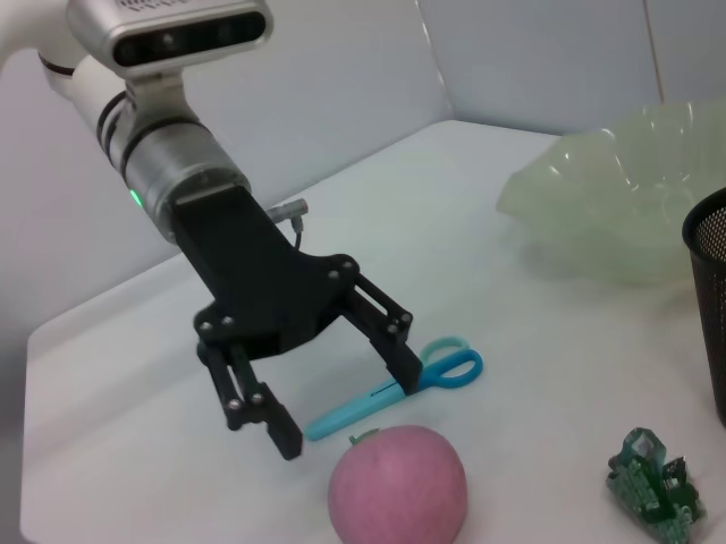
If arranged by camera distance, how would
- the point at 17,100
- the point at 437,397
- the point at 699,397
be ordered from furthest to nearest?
1. the point at 17,100
2. the point at 437,397
3. the point at 699,397

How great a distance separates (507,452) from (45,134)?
62.9 centimetres

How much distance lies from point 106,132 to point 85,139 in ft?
1.398

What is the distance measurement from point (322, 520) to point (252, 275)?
5.69 inches

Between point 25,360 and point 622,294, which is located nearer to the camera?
point 622,294

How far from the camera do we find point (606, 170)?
56.8 centimetres

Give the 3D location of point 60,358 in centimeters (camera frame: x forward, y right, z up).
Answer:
(70.3, -31.4, -8.7)

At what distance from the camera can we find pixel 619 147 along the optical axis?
1.858ft

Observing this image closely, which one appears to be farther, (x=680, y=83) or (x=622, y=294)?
(x=680, y=83)

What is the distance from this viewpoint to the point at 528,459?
1.192 feet

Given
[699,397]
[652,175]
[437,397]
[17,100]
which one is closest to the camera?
[699,397]

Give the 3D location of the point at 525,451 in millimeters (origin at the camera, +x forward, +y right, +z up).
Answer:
(369, 83, -95)

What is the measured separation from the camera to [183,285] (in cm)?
76.2

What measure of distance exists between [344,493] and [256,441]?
16.4 cm

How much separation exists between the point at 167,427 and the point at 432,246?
0.273 metres

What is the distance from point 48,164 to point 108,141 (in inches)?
17.04

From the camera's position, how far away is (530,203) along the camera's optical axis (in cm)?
53.9

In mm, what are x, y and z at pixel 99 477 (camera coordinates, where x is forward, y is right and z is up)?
(493, -193, -145)

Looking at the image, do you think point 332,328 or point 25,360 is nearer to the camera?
point 332,328

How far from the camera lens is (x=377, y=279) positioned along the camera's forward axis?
606mm

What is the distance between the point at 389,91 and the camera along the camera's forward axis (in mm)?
914

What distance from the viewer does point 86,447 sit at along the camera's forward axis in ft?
1.754

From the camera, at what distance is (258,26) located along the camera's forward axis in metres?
0.322
